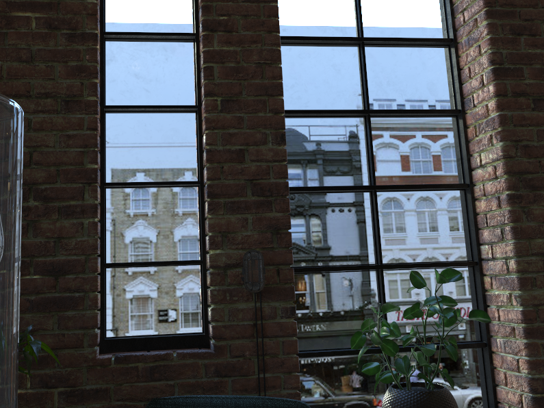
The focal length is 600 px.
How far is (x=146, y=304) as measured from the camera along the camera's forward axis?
90.6 inches

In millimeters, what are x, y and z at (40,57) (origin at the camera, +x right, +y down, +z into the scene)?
(-876, -553, 2185)

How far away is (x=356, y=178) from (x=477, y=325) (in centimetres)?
82

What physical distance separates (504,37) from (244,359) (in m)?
1.71

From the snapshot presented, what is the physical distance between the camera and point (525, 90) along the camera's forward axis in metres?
2.60

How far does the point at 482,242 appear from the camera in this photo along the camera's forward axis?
2.72m

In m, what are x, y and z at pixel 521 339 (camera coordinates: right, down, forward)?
(0.97, 0.53, 2.50)

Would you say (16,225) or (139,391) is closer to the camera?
(16,225)

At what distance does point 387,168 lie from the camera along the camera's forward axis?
2739 millimetres

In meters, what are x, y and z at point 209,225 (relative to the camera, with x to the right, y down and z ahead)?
(-0.23, 0.08, 2.25)

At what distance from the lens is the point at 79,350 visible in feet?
6.91

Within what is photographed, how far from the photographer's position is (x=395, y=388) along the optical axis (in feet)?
8.15

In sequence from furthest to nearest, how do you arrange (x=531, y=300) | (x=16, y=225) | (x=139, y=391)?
(x=531, y=300) > (x=139, y=391) > (x=16, y=225)

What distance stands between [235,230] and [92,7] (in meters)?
1.02

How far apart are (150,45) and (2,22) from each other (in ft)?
1.90

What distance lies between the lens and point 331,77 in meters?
2.74

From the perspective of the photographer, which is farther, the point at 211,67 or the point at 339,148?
the point at 339,148

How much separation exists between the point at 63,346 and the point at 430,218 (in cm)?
163

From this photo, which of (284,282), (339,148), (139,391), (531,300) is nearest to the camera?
(139,391)

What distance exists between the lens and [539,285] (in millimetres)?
2495

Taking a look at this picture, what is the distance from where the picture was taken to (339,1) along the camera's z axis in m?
2.80

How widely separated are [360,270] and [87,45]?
1.46m

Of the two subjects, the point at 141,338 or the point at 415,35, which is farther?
the point at 415,35
